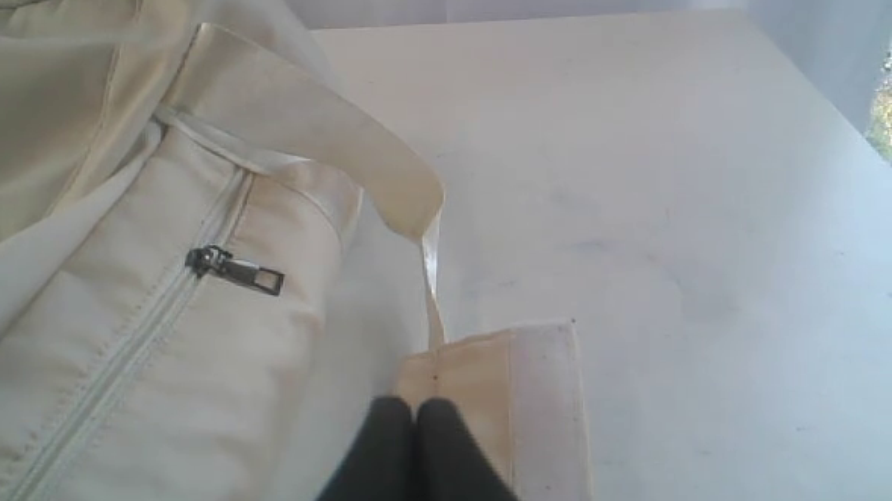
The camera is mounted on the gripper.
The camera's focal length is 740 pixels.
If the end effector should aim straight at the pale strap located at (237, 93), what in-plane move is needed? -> 0.07 meters to the left and 0.03 meters up
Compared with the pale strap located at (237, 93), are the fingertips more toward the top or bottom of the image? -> bottom
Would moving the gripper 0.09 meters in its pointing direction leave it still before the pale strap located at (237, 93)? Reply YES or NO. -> YES
